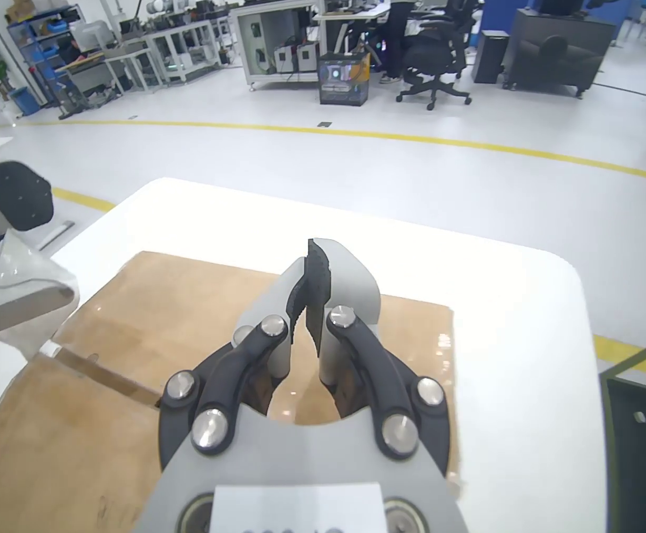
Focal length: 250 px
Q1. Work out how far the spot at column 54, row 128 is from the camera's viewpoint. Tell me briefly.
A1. It's 3.11 m away.

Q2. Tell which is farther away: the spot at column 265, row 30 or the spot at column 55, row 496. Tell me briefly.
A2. It's the spot at column 265, row 30.

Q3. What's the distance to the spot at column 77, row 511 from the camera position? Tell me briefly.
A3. That's 0.12 m.

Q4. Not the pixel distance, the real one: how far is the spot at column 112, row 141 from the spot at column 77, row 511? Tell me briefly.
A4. Estimated: 3.54 m.

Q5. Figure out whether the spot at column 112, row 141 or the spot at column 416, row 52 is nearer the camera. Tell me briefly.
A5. the spot at column 416, row 52

